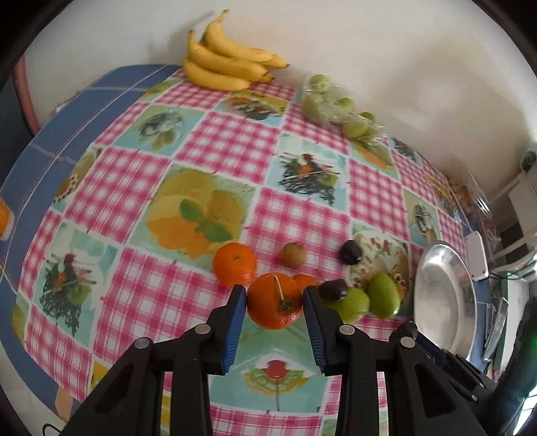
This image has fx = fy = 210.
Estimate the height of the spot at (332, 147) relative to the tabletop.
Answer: Approximately 0 mm
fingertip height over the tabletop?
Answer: Approximately 70 mm
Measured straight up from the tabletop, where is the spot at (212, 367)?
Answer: Approximately 121 mm
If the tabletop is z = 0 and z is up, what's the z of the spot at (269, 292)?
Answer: Approximately 84 mm
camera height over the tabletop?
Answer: Approximately 200 mm
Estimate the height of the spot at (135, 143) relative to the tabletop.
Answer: Approximately 0 mm
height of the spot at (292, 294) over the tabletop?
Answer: Approximately 86 mm
